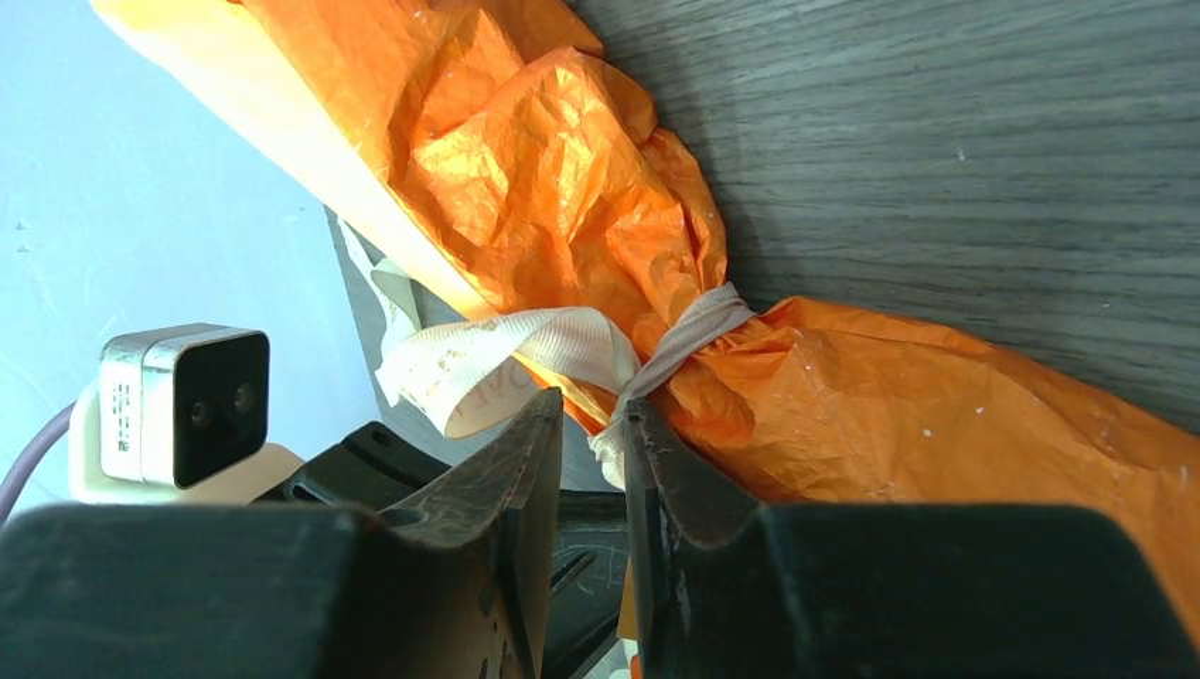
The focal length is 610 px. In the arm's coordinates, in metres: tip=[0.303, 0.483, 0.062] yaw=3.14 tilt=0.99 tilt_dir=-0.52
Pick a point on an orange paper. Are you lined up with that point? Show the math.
Orange paper: pixel (844, 403)
Going straight down, the gripper lands at: (592, 410)
Offset right in the picture ≈ 0.056 m
Offset up in the picture ≈ 0.024 m
Picture right, in the arm's axes = (cos(yaw), sin(yaw)) = (cos(3.14), sin(3.14)) = (-1.000, 0.002)
Picture up, in the arm's axes = (-sin(yaw), cos(yaw)) = (-0.002, -1.000)
Move = offset right × picture right + offset up × picture up = 0.056 × (-1.000, 0.002) + 0.024 × (-0.002, -1.000) = (-0.056, -0.024) m
Target = tip + move = (0.303, 0.483) + (-0.056, -0.024) = (0.247, 0.459) m
Length of the move = √((-0.056)² + (-0.024)²) = 0.061 m
Lined up (within 0.02 m)? 0.061 ≥ 0.02, so no
